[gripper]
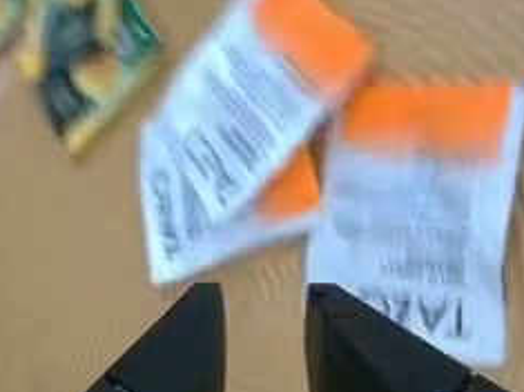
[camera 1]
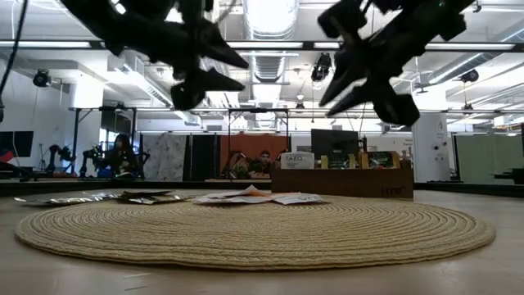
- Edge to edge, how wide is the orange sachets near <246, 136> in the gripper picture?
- 79 mm
